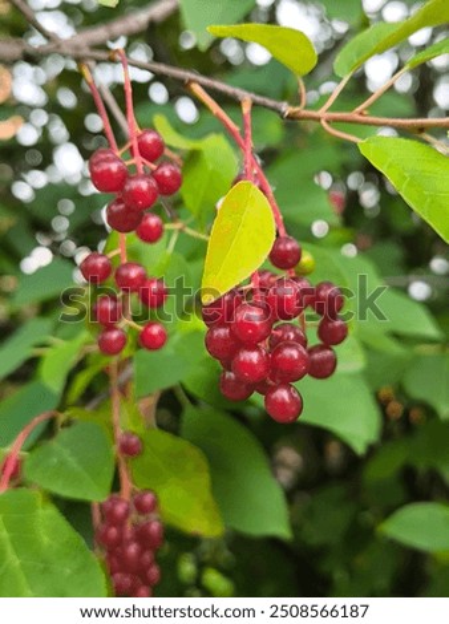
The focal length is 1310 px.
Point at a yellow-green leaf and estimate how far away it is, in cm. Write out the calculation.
Pixel: (238, 240)
Opposite edges: (210, 302), (257, 187)
Span in the image = sqrt((257 - 210)**2 + (302 - 187)**2) = 124 px
Real span ~ 2.6 cm
Distance = focal length * real span / span in the image = 1310 * 2.6 / 124 = 27.5 cm
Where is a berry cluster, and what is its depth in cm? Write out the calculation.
Pixel: (274, 333)
Opposite edges: (247, 397), (298, 243)
Span in the image = sqrt((298 - 247)**2 + (397 - 243)**2) = 162 px
Real span ~ 3.7 cm
Distance = focal length * real span / span in the image = 1310 * 3.7 / 162 = 29.9 cm
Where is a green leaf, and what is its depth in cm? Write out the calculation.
Pixel: (238, 474)
Opposite edges: (195, 408), (276, 537)
Span in the image = sqrt((276 - 195)**2 + (537 - 408)**2) = 152 px
Real span ~ 4.9 cm
Distance = focal length * real span / span in the image = 1310 * 4.9 / 152 = 42.2 cm
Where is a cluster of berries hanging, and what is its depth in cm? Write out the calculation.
Pixel: (128, 222)
Opposite edges: (120, 352), (141, 132)
Span in the image = sqrt((141 - 120)**2 + (352 - 132)**2) = 221 px
Real span ~ 5.7 cm
Distance = focal length * real span / span in the image = 1310 * 5.7 / 221 = 33.8 cm
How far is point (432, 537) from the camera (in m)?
0.477
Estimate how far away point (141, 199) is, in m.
0.316
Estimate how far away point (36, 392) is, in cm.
45.9
